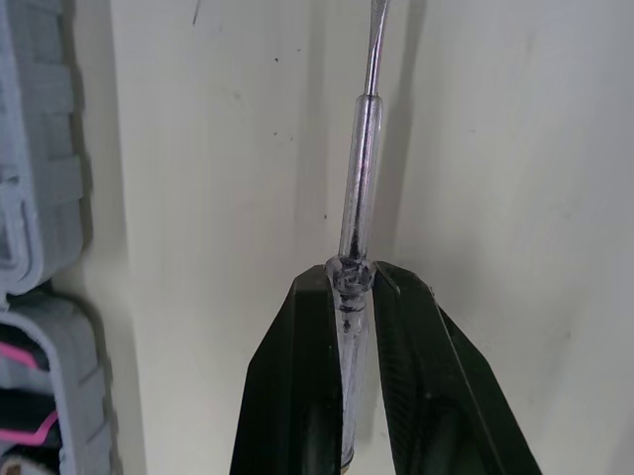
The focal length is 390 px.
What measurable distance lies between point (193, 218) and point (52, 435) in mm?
93

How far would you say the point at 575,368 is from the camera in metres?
0.103

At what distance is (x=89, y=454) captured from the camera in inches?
5.52

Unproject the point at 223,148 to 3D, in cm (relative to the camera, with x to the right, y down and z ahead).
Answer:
(-2.6, -2.5, 10.8)

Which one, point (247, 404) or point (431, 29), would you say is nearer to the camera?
point (247, 404)

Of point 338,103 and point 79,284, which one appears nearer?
point 338,103

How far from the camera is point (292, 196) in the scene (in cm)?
10.7

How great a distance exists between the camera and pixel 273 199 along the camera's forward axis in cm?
10.9

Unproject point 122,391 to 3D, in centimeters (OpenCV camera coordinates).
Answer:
(-7.2, 5.6, 14.2)

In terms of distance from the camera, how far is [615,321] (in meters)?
0.097

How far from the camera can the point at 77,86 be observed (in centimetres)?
10.6

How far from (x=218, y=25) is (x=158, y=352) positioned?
10.4cm

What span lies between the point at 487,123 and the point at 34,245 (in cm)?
12.7

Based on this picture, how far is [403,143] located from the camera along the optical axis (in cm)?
9.7

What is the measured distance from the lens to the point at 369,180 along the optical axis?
0.318 ft

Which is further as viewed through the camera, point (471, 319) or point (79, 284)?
point (79, 284)

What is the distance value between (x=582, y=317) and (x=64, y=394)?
15.5 centimetres
